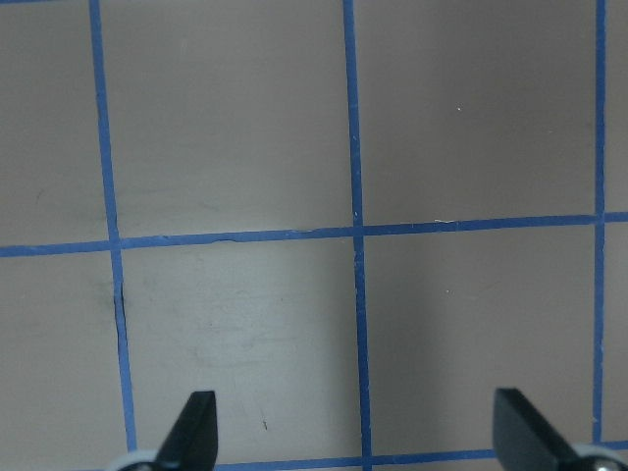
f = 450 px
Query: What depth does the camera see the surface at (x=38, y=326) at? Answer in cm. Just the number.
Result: 45.5
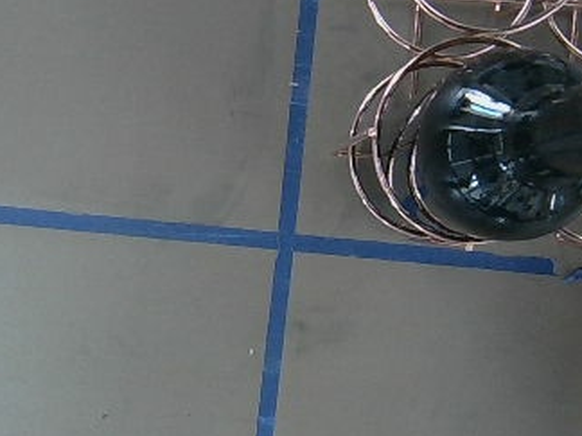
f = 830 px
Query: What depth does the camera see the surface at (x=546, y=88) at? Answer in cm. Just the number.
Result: 30.2
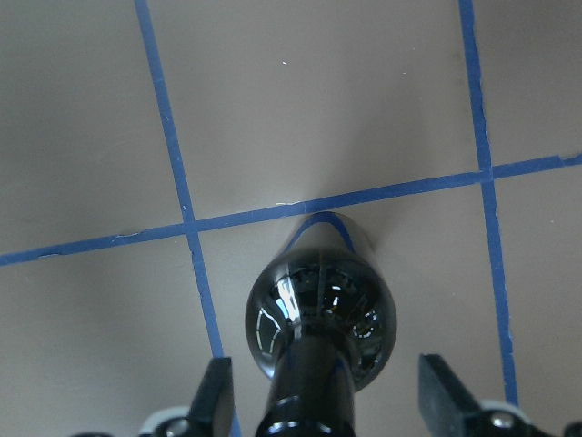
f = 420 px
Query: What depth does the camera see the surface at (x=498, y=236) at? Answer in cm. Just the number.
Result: 33.1
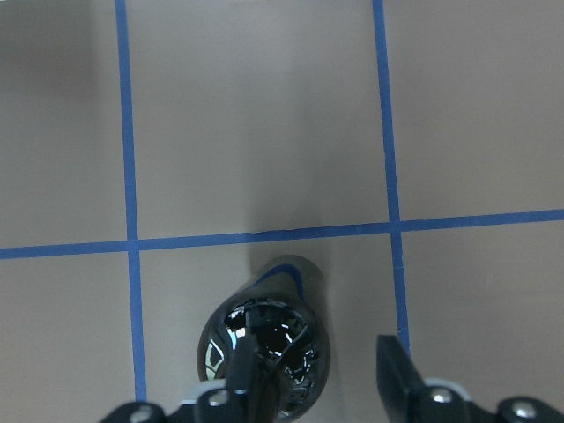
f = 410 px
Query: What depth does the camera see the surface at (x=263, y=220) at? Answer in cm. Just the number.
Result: 37.4
